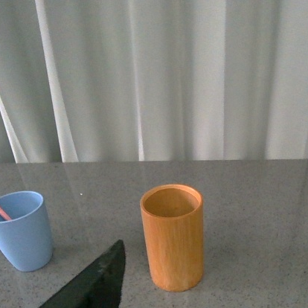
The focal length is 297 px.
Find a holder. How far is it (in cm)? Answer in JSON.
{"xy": [172, 242], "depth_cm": 35.9}
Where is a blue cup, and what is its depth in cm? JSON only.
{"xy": [19, 231], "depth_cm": 39.1}
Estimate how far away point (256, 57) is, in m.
0.663
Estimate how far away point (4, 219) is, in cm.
43.0
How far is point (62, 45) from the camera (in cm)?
60.6
